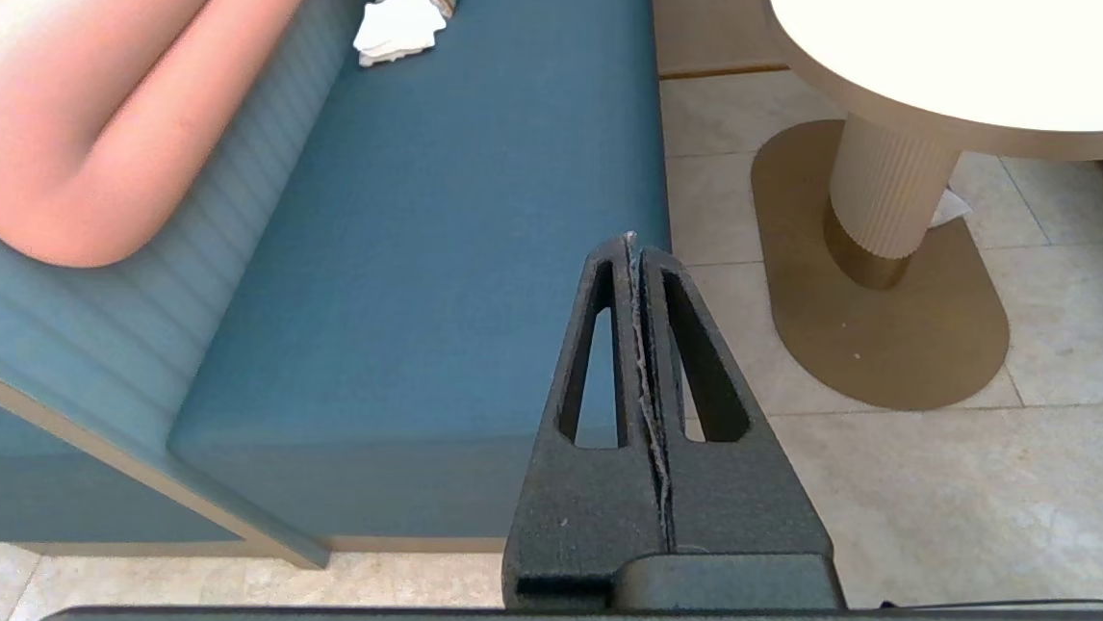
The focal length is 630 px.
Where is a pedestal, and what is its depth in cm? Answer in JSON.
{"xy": [889, 316], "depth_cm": 117.5}
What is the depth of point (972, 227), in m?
1.28
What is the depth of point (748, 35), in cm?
161.2
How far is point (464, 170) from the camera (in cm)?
83.1
